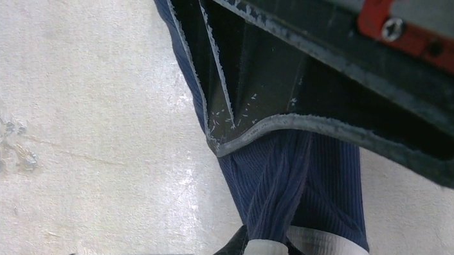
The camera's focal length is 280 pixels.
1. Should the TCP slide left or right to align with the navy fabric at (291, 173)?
right
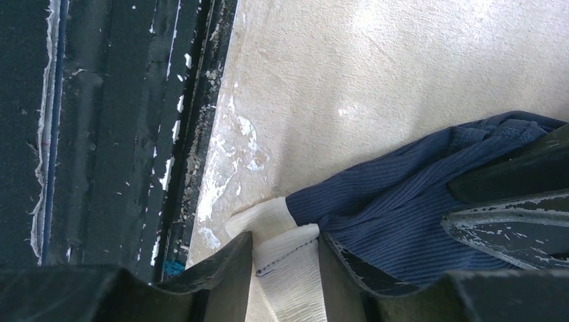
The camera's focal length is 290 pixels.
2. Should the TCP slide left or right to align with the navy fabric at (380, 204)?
right
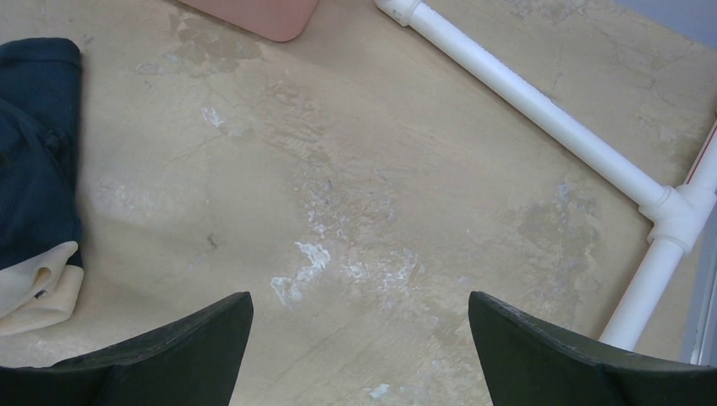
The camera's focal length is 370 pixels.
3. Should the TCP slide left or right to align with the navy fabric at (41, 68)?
left
